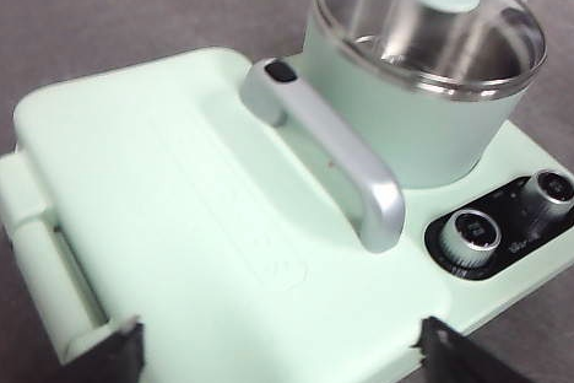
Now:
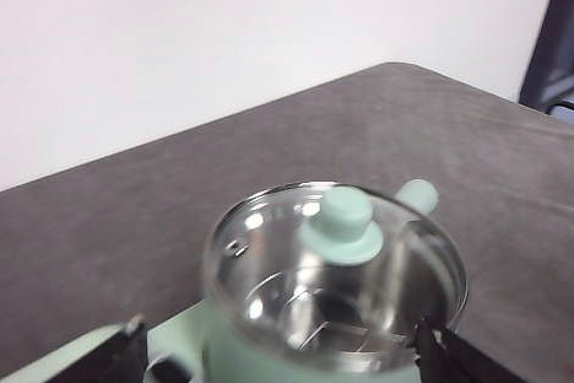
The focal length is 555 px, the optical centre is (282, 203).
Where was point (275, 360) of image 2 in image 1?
[372, 75]
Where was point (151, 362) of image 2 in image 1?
[266, 63]
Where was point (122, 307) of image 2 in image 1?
hidden
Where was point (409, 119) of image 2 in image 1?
out of view
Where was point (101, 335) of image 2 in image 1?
[213, 53]
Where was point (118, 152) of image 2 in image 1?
out of view
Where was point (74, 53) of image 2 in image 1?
out of view
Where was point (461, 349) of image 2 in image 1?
on the gripper
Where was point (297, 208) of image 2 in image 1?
out of view
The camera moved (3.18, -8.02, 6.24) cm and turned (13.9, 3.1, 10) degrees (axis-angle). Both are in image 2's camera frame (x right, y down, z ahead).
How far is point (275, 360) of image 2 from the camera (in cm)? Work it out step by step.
Same point in image 1: (372, 75)
Lens distortion: small
With the camera's turn undone = (372, 75) rotated by (-13.9, -3.1, -10) degrees = (328, 201)
Parallax in y = 201 - 360 = -159 px
Pixels from centre = 201 - 203 = -2 px
Depth = (focal length * move down - pixels from centre * move ahead) / parallax = (555 * (-8.02) - (-2) * 6.24) / (-159) = (-4451.1 - (-12.48)) / (-159) = -4438.62 / (-159) = 27.9 cm
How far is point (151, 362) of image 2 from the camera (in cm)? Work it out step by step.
Same point in image 1: (266, 63)
Lens distortion: small
With the camera's turn undone = (266, 63) rotated by (-13.9, -3.1, -10) degrees = (225, 207)
Parallax in y = 207 - 362 = -155 px
Pixels from centre = 207 - 203 = 4 px
Depth = (focal length * move down - pixels from centre * move ahead) / parallax = (555 * (-8.02) - 4 * 6.24) / (-155) = (-4451.1 - 24.96) / (-155) = -4476.06 / (-155) = 28.9 cm
